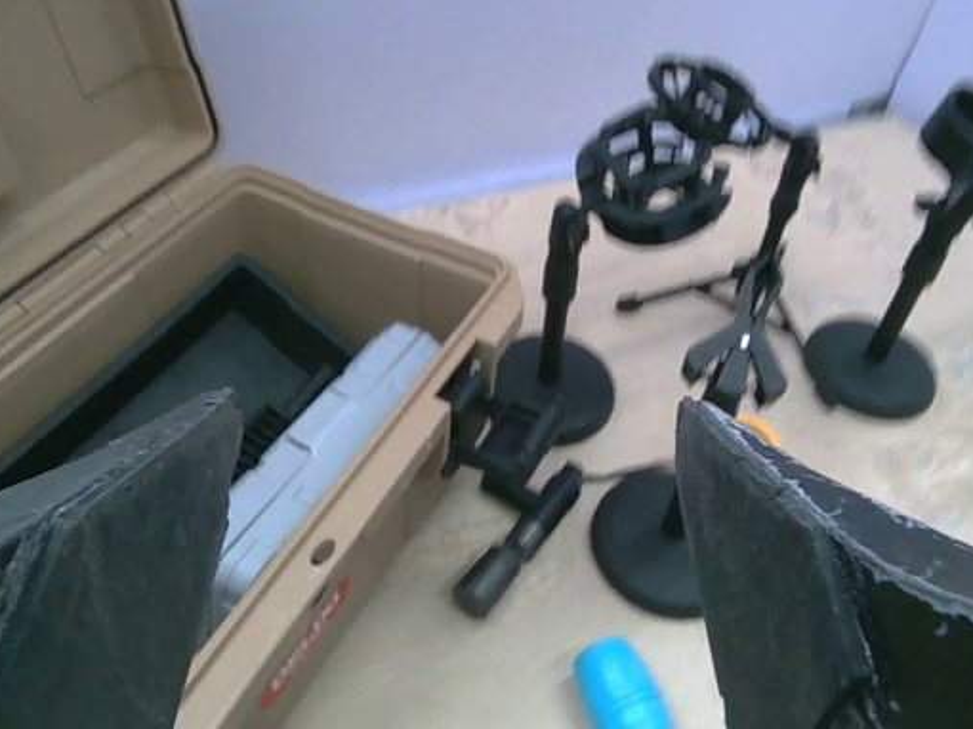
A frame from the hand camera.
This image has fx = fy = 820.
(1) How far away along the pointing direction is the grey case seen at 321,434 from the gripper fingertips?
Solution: 0.152 meters
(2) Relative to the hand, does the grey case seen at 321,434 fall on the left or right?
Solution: left
